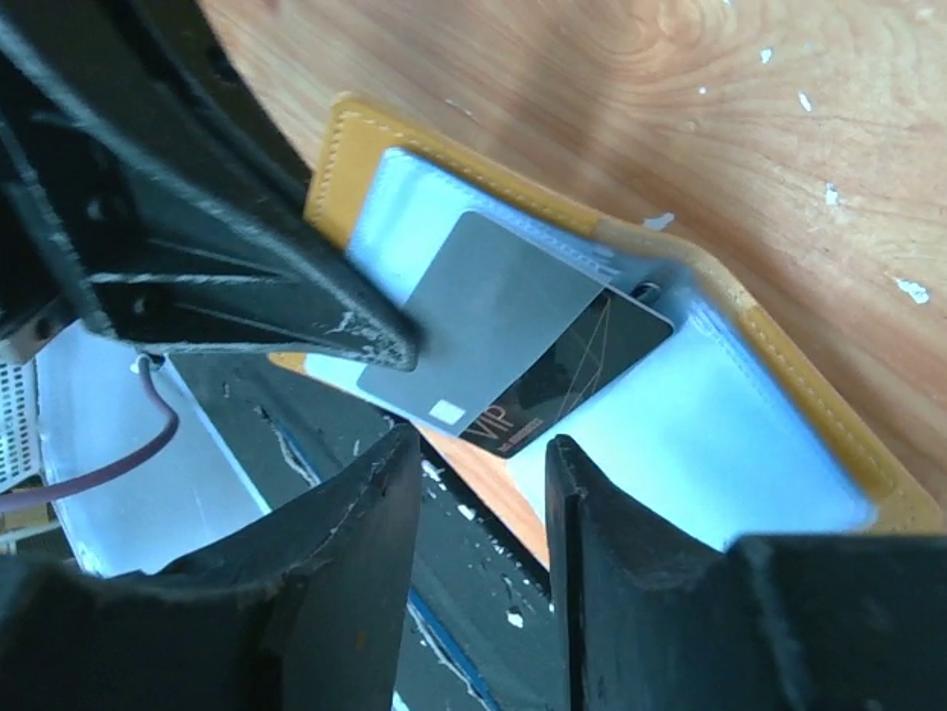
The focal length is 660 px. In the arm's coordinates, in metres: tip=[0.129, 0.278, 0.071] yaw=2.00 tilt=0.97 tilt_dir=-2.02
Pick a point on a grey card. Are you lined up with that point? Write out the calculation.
Grey card: at (506, 326)
Spot straight below the gripper: (548, 419)
Error right in the picture ≈ -0.002 m
Error up in the picture ≈ 0.025 m
Picture right, in the arm's axes = (cos(yaw), sin(yaw)) = (cos(2.00), sin(2.00)) = (-0.416, 0.909)
Picture up, in the arm's axes = (-sin(yaw), cos(yaw)) = (-0.909, -0.416)
Move = error right × picture right + error up × picture up = -0.002 × (-0.416, 0.909) + 0.025 × (-0.909, -0.416) = (-0.022, -0.012) m
Goal = tip + move = (0.129, 0.278) + (-0.022, -0.012) = (0.107, 0.266) m
Distance to move = √((-0.022)² + (-0.012)²) = 0.025 m
Lined up (within 0.02 m)? 0.025 ≥ 0.02, so no
